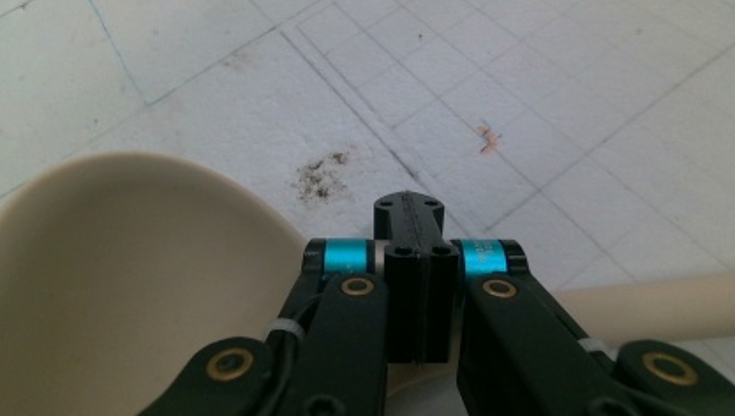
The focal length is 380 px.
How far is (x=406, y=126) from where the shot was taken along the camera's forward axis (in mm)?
130

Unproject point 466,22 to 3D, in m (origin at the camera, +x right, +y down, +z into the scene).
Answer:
(0.038, -0.072, 0.146)

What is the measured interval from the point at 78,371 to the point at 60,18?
7.37 inches

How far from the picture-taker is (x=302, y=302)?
0.07m

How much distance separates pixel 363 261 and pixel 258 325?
1.42 inches

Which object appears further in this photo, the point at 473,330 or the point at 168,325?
the point at 168,325

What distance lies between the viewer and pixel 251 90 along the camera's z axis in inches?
5.88

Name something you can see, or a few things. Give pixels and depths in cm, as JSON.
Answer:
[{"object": "spoon", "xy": [127, 279], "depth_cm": 10.4}]

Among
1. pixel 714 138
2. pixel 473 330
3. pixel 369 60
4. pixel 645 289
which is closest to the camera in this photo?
pixel 473 330

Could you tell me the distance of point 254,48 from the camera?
15.9 cm

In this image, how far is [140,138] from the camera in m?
0.15

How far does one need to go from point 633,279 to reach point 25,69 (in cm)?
25.8

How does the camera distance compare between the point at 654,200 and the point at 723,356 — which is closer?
the point at 723,356

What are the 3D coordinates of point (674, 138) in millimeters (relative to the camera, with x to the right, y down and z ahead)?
(92, -21, 113)

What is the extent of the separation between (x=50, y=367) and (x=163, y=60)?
0.413 feet

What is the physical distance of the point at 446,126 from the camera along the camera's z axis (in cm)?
12.8

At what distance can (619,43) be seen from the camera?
131 millimetres

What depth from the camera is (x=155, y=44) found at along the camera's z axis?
171 millimetres
